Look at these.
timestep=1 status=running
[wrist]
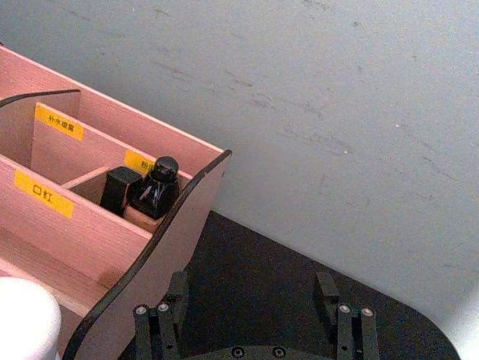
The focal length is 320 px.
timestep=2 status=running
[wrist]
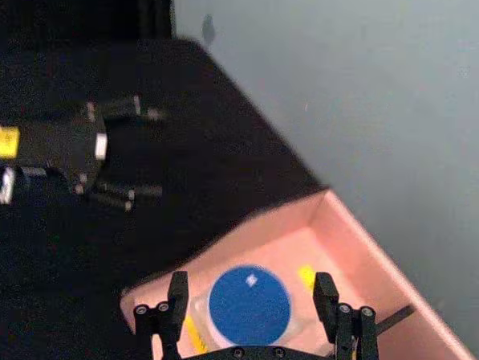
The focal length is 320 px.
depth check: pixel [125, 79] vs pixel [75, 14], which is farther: pixel [75, 14]
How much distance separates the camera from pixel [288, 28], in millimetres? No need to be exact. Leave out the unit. 439
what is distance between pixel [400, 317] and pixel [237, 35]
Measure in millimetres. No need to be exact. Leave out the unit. 512
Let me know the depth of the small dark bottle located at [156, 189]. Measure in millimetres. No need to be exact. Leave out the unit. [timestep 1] 217
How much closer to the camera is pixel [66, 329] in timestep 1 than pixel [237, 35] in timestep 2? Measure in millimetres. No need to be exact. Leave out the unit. 401
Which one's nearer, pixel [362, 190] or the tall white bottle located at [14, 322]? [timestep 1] tall white bottle located at [14, 322]
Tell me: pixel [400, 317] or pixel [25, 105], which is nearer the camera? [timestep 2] pixel [400, 317]
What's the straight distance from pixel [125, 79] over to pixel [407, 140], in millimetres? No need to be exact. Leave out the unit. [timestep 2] 496
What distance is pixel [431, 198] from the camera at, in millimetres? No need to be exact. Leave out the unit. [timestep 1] 379
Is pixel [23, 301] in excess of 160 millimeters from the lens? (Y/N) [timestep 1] N
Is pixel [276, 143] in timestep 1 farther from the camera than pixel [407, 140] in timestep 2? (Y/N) Y
